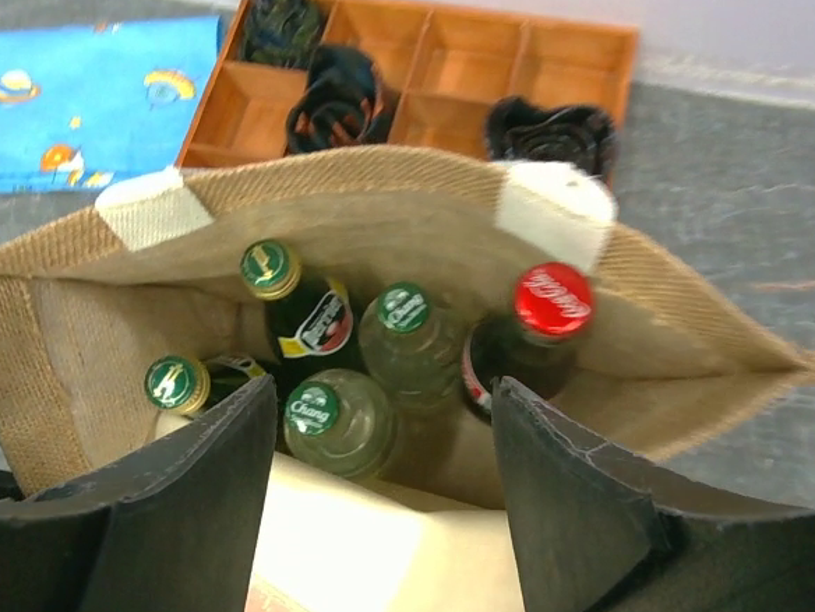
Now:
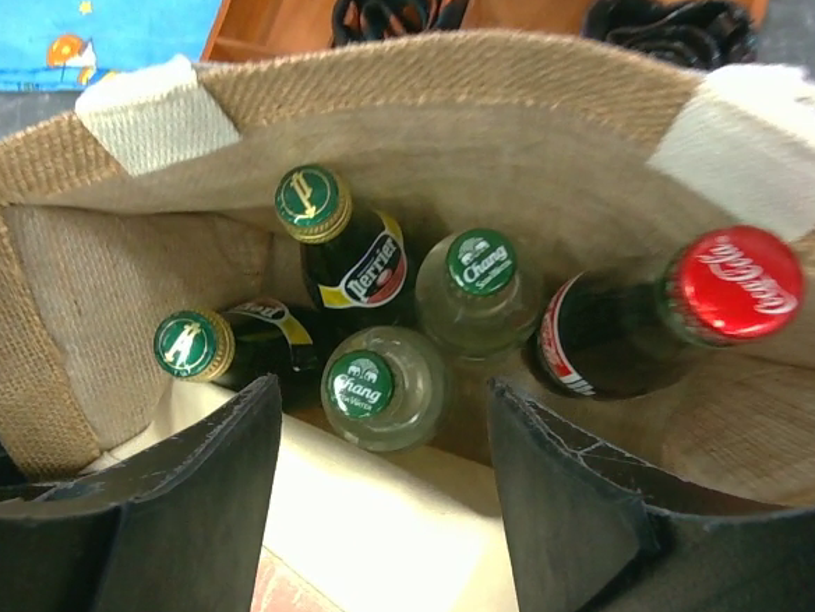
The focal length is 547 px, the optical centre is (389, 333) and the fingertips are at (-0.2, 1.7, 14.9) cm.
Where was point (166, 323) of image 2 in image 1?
[155, 366]
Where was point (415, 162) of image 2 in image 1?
[348, 235]
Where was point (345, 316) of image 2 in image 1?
[302, 364]
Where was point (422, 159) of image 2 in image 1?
[353, 232]
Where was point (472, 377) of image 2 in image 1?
[419, 418]
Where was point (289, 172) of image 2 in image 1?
[251, 245]
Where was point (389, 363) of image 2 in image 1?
[335, 391]
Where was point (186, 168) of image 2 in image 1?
[172, 244]
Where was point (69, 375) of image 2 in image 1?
[72, 413]
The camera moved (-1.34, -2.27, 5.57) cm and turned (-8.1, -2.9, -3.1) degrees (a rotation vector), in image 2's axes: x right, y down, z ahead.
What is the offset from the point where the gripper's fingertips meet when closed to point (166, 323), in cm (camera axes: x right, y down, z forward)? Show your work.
Match in image 1: (155, 366)
Lens distortion: small
With the camera's turn undone = (155, 366) rotated by (8.1, 2.9, 3.1) degrees = (187, 277)
Disparity in y = 277 - 323 = -46 px
Pixels from centre = 277 - 333 = -56 px
Depth = (focal length * move down - pixels from centre * move ahead) / disparity = (547 * (-2.27) - (-56) * 5.57) / (-46) = (-1241.69 - (-311.92)) / (-46) = -929.77 / (-46) = 20.2 cm
Right of the camera = (x - centre x) * depth / focal length = (166 - 389) * 20.2 / 547 = -8.2 cm
Down from the camera = (y - centre y) * depth / focal length = (323 - 333) * 20.2 / 547 = -0.4 cm
Offset = (right, down, depth) - fingertips = (-8.2, -0.4, 20.2) - (-0.2, 1.7, 14.9) = (-8.0, -2.1, 5.3) cm
Between the fingers? no
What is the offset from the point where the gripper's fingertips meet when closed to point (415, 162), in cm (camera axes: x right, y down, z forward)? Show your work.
Match in image 1: (348, 235)
Lens distortion: small
With the camera's turn undone = (348, 235) rotated by (8.1, 2.9, 3.1) degrees = (382, 151)
Disparity in x = 382 - 415 = -33 px
Pixels from centre = 382 - 389 = -7 px
Depth = (focal length * move right - pixels from centre * move ahead) / disparity = (547 * (-1.34) - (-7) * 5.57) / (-33) = (-732.98 - (-38.99)) / (-33) = -693.99 / (-33) = 21.0 cm
Right of the camera = (x - centre x) * depth / focal length = (415 - 389) * 21.0 / 547 = 1.0 cm
Down from the camera = (y - centre y) * depth / focal length = (162 - 333) * 21.0 / 547 = -6.6 cm
Offset = (right, down, depth) - fingertips = (1.0, -6.6, 21.0) - (-0.2, 1.7, 14.9) = (1.2, -8.3, 6.1) cm
Between the fingers? no
